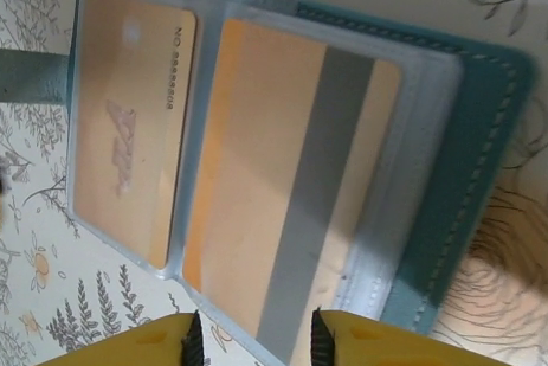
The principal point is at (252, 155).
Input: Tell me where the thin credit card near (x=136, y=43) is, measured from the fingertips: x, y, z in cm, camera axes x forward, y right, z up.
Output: (5.4, -3.8, 7.2)
